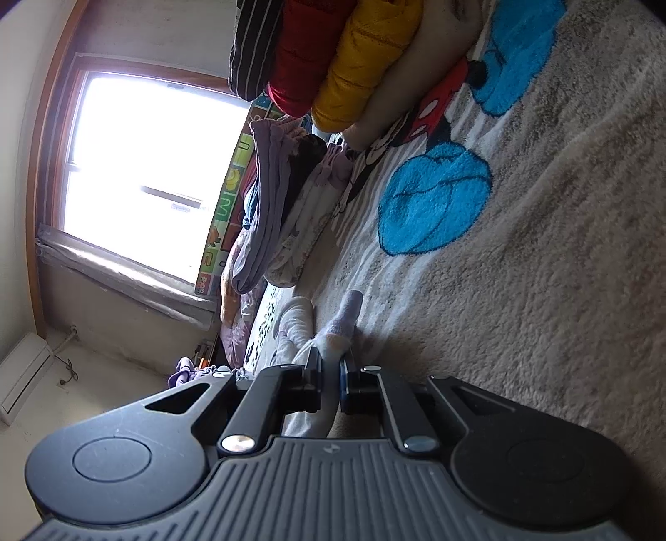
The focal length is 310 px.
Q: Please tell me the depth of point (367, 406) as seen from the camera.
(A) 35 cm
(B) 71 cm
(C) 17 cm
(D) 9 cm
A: (D) 9 cm
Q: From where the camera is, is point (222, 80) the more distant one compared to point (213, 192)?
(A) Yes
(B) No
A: (B) No
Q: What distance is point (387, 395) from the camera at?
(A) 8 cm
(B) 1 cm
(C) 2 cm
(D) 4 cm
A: (A) 8 cm
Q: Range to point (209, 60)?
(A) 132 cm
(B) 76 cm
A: (A) 132 cm
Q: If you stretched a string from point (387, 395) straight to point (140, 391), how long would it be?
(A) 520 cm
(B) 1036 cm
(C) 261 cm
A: (C) 261 cm
